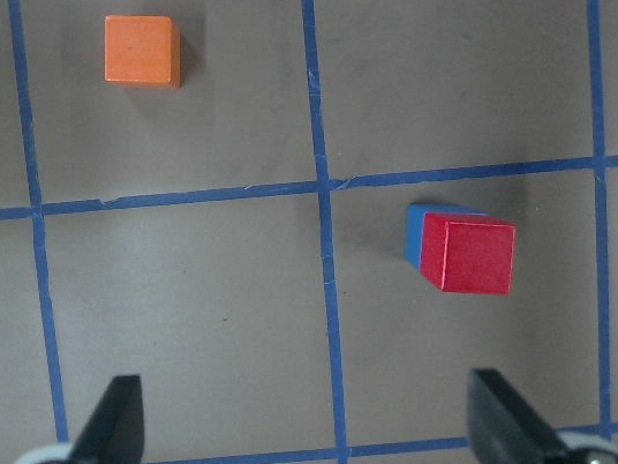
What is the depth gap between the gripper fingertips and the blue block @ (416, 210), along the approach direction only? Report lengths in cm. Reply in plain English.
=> Ignoring sideways offset, the blue block @ (416, 210) is ahead of the fingertips along the gripper's axis by 28.0 centimetres.
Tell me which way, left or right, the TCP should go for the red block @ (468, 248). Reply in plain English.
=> Relative to my fingers, the red block @ (468, 248) is on my right.
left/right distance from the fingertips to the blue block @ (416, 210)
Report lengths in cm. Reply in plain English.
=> For the fingers to line up with the blue block @ (416, 210), the hand should shift 11.3 centimetres right.
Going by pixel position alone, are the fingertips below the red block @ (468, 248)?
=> Yes.
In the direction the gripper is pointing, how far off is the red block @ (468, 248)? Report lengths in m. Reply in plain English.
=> Ignoring sideways offset, the red block @ (468, 248) is ahead of the fingertips along the gripper's axis by 0.205 metres.
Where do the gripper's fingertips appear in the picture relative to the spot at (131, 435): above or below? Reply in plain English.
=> The gripper's fingertips appear above the spot at (131, 435) in the picture.
